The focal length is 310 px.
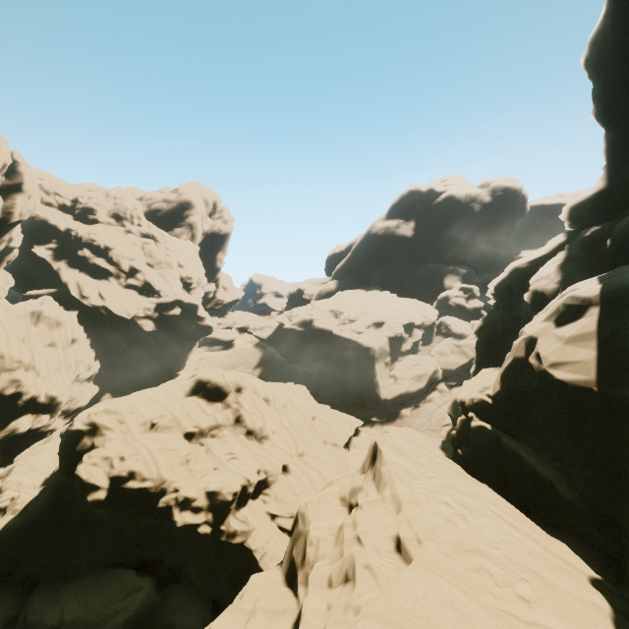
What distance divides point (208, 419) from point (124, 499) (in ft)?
19.9

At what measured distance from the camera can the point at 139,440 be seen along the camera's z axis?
18703 millimetres

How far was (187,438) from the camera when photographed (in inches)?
788

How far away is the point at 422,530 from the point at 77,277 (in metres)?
60.4

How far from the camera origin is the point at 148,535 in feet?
65.9

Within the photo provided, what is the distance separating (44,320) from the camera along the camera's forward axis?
3959 centimetres

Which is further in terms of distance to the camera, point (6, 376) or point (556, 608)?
point (6, 376)

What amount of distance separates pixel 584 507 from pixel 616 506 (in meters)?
1.66

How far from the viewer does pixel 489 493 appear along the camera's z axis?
11258mm

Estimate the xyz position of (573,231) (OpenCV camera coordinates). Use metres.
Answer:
(20.68, -6.63, 25.11)

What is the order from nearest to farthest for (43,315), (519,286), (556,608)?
1. (556,608)
2. (519,286)
3. (43,315)

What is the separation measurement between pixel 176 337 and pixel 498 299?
4854 centimetres

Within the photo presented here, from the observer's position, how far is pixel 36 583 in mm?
18484

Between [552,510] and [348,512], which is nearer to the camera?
[348,512]

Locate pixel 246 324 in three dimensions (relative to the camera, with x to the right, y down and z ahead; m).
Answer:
(-14.55, 2.20, 67.00)

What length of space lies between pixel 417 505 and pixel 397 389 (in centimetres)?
3568

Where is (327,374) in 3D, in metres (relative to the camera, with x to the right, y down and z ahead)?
(2.41, 10.98, 57.16)

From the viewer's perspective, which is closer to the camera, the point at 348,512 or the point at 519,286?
the point at 348,512

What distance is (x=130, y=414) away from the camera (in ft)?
63.7

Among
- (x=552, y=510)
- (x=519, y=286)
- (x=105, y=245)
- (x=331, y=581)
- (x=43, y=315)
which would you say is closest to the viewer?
(x=331, y=581)

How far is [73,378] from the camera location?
4206 centimetres

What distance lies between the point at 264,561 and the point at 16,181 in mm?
53543

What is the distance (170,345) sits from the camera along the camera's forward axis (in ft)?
180
